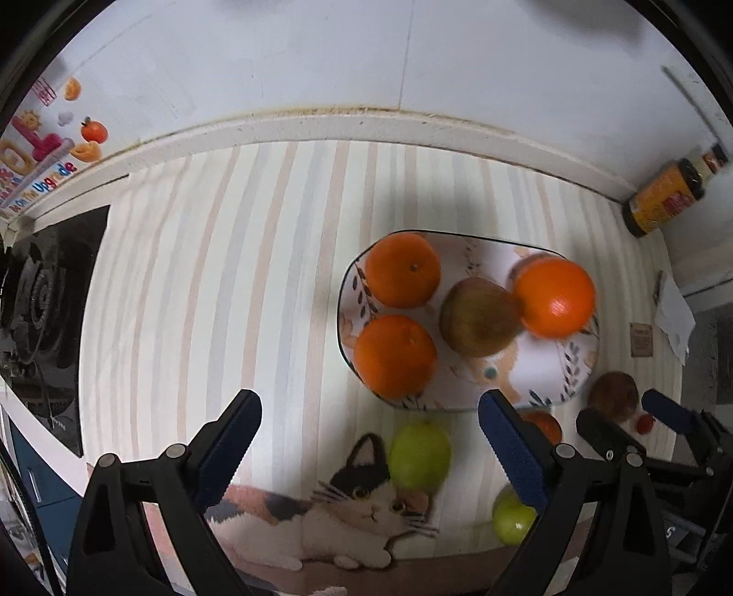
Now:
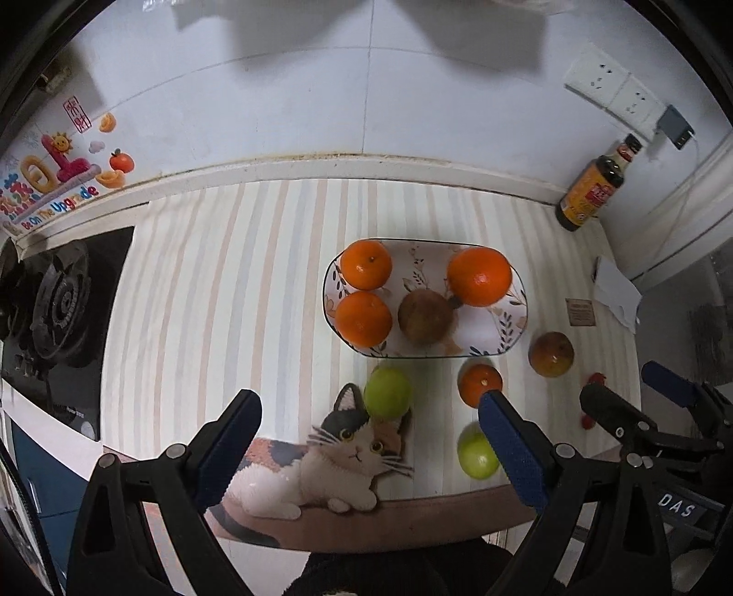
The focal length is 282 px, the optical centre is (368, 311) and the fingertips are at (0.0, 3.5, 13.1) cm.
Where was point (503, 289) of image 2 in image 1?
[583, 320]
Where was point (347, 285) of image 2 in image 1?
[374, 298]
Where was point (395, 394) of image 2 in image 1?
[430, 457]
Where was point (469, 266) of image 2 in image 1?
[544, 287]
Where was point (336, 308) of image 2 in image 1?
[356, 335]
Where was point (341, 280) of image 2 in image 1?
[366, 290]
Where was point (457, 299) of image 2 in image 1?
[520, 322]
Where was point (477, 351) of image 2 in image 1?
[538, 399]
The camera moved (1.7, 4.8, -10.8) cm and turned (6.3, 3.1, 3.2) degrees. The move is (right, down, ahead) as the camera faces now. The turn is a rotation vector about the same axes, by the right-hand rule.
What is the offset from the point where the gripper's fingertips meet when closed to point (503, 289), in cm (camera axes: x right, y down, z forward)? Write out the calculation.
In image 1: (583, 320)
Lens distortion: too large to triangulate
Estimated depth ≈ 31.3 cm
Right of the camera ≈ 16.4 cm
Down from the camera ≈ -2.6 cm
From the fingertips = (right, down, depth) − fingertips = (16.4, -2.6, 31.3) − (0.0, 3.5, 13.1) = (16.4, -6.1, 18.2) cm
Between the fingers? no
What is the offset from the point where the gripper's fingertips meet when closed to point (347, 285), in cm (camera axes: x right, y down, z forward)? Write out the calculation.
In image 1: (374, 298)
Lens distortion: small
Without the rotation = (374, 298) rotated by (-6.3, -3.1, -3.2) degrees = (359, 329)
Parallax in y = 329 − 285 = 44 px
Pixels from centre = 329 − 311 = 18 px
Depth = (focal length × move down − pixels from centre × move ahead) / parallax = (282 × 4.8 − 18 × (-10.8)) / 44 = (1353.6 − (-194.4)) / 44 = 1548 / 44 = 35.2 cm
Right of the camera = (x − centre x) × depth / focal length = (347 − 368) × 35.2 / 282 = -2.6 cm
Down from the camera = (y − centre y) × depth / focal length = (285 − 311) × 35.2 / 282 = -3.2 cm
From the fingertips = (right, down, depth) − fingertips = (-2.6, -3.2, 35.2) − (0.0, 3.5, 13.1) = (-2.6, -6.7, 22.1) cm
Between the fingers? no
